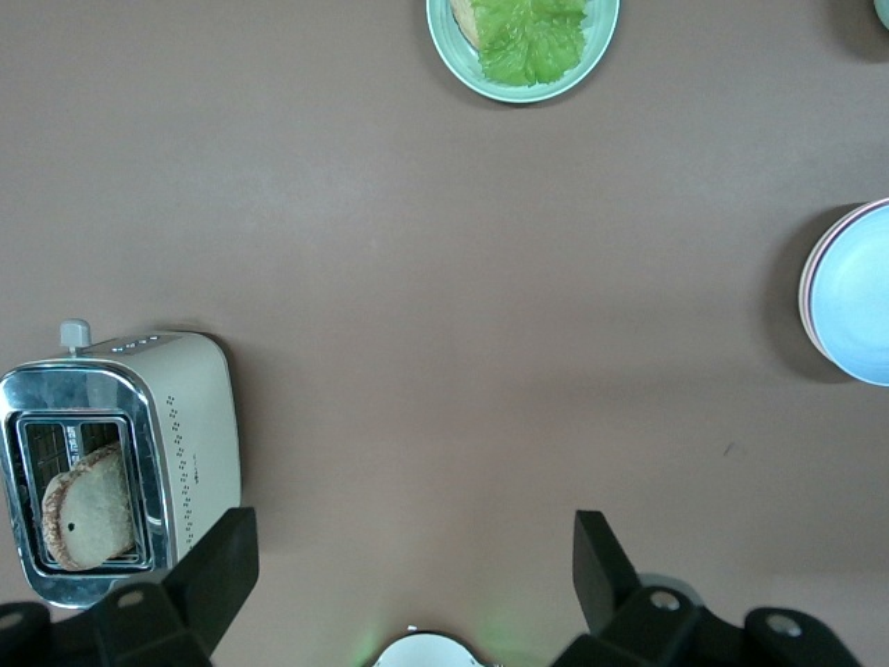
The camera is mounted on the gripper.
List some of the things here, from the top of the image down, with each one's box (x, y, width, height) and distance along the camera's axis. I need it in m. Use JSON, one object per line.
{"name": "light blue plate", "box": [426, 0, 194, 103], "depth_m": 0.555}
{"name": "green lettuce leaf", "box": [471, 0, 115, 86], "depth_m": 0.552}
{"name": "light blue plate", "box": [810, 200, 79, 186], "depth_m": 0.602}
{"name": "silver toaster", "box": [0, 320, 240, 289], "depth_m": 0.506}
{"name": "bread slice", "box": [42, 443, 93, 128], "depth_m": 0.470}

